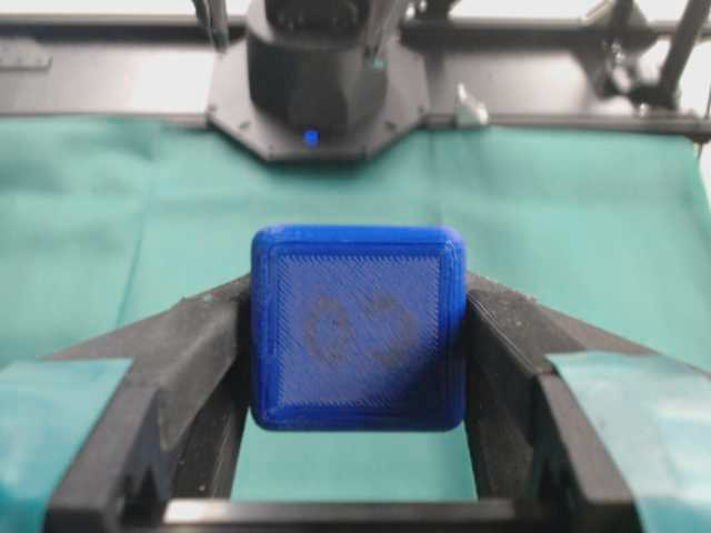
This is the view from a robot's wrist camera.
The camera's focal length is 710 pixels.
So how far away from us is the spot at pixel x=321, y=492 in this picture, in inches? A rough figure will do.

The spot at pixel x=321, y=492 sits about 17 in away.

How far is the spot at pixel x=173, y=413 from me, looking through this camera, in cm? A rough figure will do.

It's 10 cm away.

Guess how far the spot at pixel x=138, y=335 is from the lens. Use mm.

It's 113 mm away.

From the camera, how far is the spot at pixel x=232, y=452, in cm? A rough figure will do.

Maybe 14 cm.

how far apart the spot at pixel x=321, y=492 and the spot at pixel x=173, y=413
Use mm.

About 347 mm, straight-line.

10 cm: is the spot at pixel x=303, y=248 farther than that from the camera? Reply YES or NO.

YES.

